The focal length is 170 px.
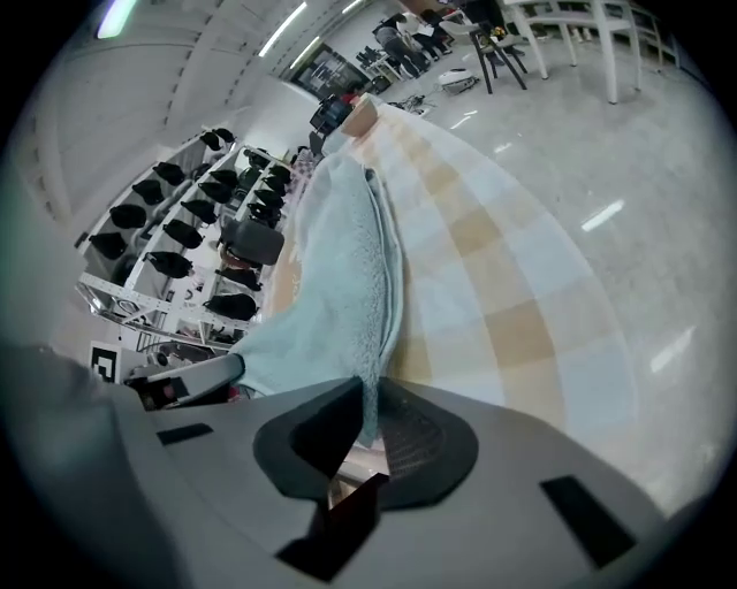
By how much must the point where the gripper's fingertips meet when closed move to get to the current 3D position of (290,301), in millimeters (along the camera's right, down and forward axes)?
(-170, -32, 252)

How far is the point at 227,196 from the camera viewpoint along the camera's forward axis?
3.340 feet

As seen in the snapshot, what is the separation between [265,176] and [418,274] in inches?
81.61

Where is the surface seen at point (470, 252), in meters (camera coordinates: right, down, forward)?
(0.067, -0.027, 0.108)

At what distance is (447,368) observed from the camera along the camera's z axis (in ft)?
0.330

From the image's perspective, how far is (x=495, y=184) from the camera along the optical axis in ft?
0.331

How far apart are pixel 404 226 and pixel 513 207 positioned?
0.094 m

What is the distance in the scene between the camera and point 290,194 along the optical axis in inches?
62.61

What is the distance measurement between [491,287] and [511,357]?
0.139ft

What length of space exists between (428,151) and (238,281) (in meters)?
1.079

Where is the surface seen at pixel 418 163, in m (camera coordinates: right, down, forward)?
(0.053, -0.147, 0.169)

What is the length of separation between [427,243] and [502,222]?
0.193 feet

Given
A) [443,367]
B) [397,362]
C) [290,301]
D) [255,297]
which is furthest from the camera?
[255,297]

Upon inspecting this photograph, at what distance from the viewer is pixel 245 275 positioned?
0.868m

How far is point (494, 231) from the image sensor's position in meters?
0.098

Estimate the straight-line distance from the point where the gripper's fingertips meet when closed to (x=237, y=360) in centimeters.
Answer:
14.5

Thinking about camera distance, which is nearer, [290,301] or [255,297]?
[290,301]

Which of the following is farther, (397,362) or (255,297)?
(255,297)

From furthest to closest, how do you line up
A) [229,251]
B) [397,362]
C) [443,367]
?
[229,251], [397,362], [443,367]

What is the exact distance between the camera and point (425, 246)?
13.7 cm

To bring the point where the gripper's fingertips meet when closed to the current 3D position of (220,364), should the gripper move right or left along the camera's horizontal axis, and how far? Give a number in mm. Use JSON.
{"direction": "left", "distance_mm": 140}

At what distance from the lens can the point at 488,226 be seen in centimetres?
10.1

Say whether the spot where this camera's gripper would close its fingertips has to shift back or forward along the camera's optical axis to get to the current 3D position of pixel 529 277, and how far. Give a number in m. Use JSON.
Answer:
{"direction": "back", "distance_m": 0.029}

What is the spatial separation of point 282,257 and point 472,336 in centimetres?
58.9

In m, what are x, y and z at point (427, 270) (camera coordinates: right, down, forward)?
(0.043, -0.017, 0.131)

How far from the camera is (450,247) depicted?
0.395ft

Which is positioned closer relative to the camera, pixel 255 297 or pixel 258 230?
pixel 258 230
